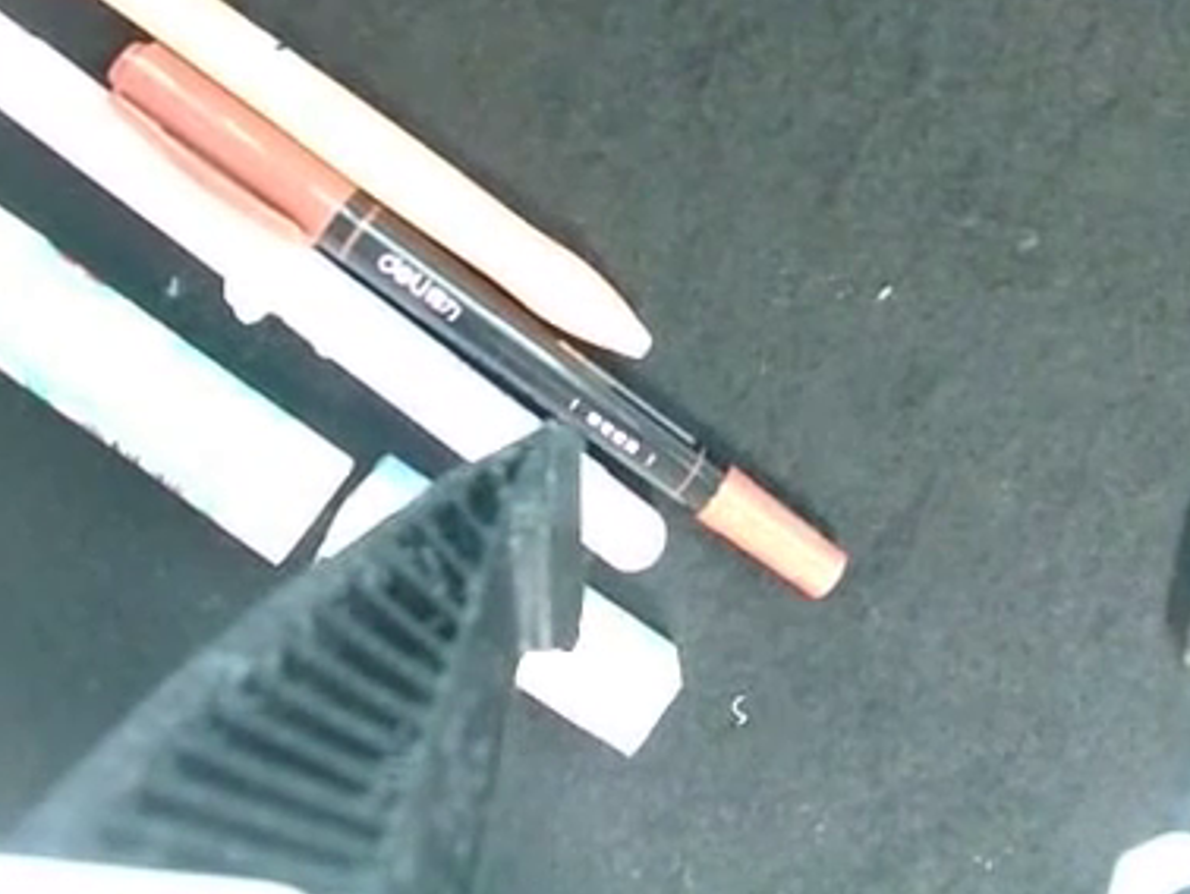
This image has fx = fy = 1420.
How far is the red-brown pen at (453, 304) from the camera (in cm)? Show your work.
Physical span ≈ 14.6 cm
Opposite edges: (117, 58), (835, 584)
Span in the image = √((835 − 117)² + (584 − 58)²) = 890 px
Distance from the camera = focal length × physical span ÷ span in the image = 1420 × 14.6 ÷ 890 = 23.3 cm
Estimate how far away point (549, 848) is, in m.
0.25
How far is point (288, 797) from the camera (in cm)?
9.0
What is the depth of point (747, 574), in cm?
24.8
